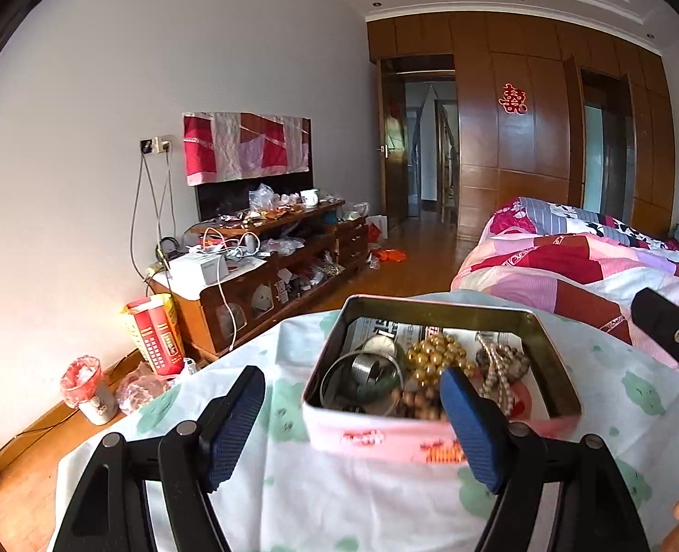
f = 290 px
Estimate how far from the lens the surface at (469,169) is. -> 2.58m
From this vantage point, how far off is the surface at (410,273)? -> 2.04m
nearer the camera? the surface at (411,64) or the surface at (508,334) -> the surface at (508,334)
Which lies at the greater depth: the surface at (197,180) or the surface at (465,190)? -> the surface at (465,190)
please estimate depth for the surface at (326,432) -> 0.16m
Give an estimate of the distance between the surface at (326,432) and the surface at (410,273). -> 1.95m
